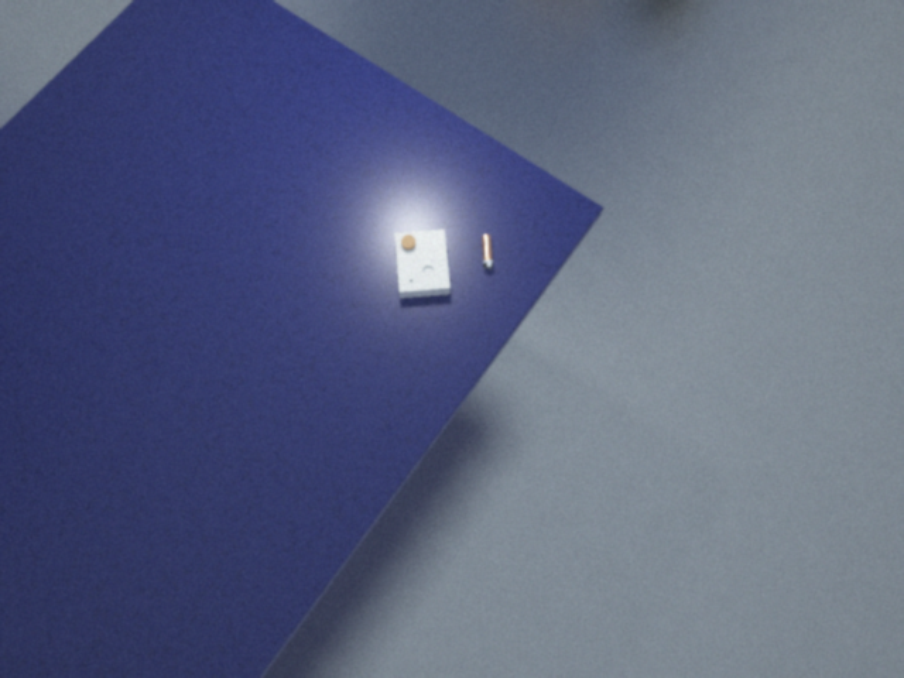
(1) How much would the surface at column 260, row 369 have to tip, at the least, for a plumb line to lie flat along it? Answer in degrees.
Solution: About 90°.
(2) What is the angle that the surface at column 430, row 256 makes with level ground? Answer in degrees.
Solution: About 0°.
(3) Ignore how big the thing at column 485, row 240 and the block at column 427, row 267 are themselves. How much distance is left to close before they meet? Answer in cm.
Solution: About 5.1 cm.
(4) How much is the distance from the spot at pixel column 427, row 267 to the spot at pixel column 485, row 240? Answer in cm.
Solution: About 9.4 cm.
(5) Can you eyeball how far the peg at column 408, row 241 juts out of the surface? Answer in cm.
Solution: About 0.8 cm.
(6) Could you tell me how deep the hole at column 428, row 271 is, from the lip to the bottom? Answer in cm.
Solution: About 0.4 cm.
